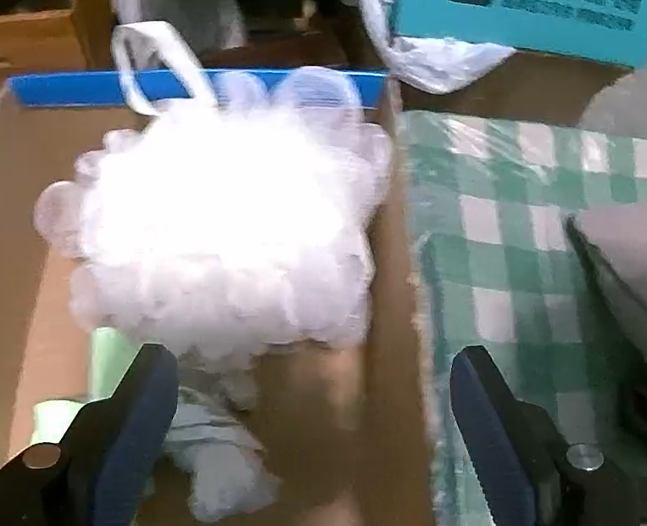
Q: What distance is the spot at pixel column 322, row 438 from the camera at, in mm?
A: 283mm
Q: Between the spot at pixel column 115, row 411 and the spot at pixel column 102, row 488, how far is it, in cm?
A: 1.8cm
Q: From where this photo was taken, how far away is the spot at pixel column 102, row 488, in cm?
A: 7.2cm
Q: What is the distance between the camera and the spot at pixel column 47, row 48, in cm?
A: 69.0cm
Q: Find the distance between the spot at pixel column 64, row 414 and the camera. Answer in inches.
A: 9.3in
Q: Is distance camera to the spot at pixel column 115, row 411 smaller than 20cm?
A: yes
